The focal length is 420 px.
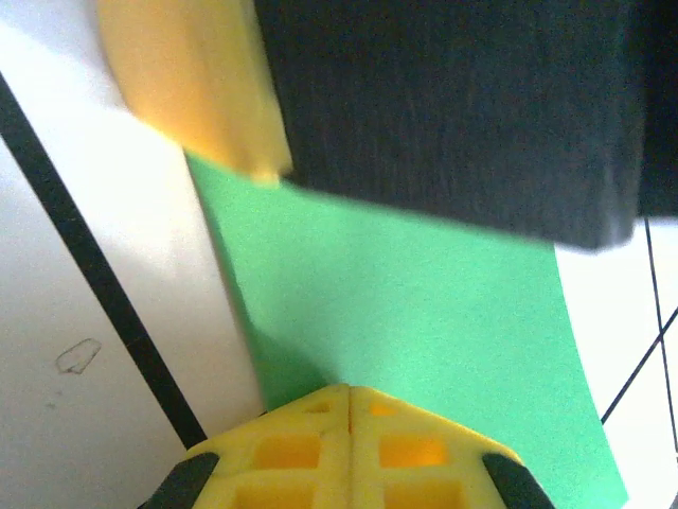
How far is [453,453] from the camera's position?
0.064 m

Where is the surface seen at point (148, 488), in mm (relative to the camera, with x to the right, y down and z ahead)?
(-33, 40, 72)

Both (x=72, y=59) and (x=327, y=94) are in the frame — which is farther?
(x=72, y=59)

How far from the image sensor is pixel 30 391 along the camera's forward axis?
0.062 metres

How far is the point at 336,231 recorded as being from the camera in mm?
90

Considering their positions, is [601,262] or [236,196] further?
[601,262]

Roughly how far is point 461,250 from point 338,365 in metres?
0.046

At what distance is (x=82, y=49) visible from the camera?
0.205 feet

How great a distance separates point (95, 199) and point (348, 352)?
58 mm

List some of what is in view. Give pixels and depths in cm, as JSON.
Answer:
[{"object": "paper", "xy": [424, 308], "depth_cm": 10.6}, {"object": "blurred black block", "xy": [456, 106], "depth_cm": 3.7}]

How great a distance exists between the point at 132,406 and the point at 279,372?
27mm

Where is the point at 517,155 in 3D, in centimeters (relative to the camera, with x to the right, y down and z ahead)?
(1.6, -0.9, 3.7)

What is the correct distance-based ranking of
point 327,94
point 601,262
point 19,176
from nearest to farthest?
point 327,94 < point 19,176 < point 601,262

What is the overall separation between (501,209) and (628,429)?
0.208m

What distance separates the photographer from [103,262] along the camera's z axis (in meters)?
0.066

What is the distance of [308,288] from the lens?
0.287 ft

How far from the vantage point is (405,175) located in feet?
0.132

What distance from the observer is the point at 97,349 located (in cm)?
6.6
